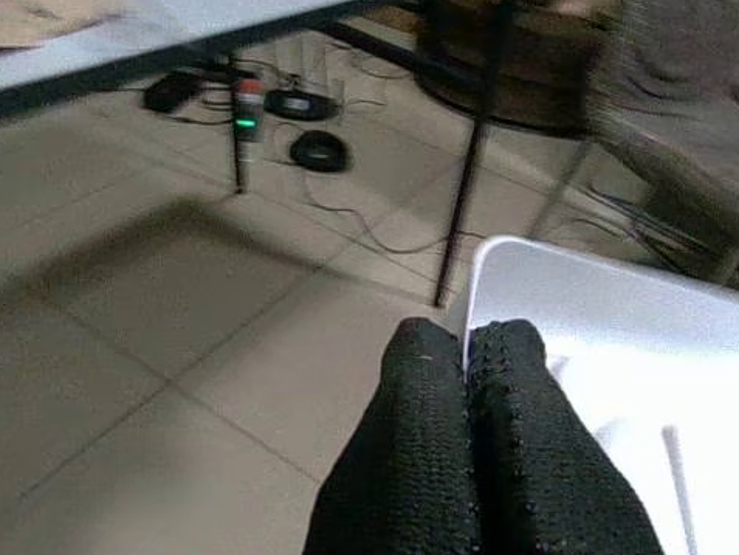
- Is point <219, 360> more than 780 mm from where the picture was taken?
[a] No [b] Yes
- b
- What's the distance from my viewpoint to point <718, 130>?
[a] 2301 mm [b] 4922 mm [c] 1076 mm
- c
- depth of point <188, 406>
[a] 2785 mm [b] 1673 mm [c] 1006 mm
- c
- Can you tell how far point <397, 340> is from the camera?
[a] 34 mm [b] 91 mm [c] 150 mm [d] 55 mm
- b
- Let me know whether point <635, 56> is farther from the camera than 2000 mm.
[a] No [b] Yes
- a
- I want to know how far point <157, 510> is from the camera.
[a] 429 mm [b] 885 mm
- b
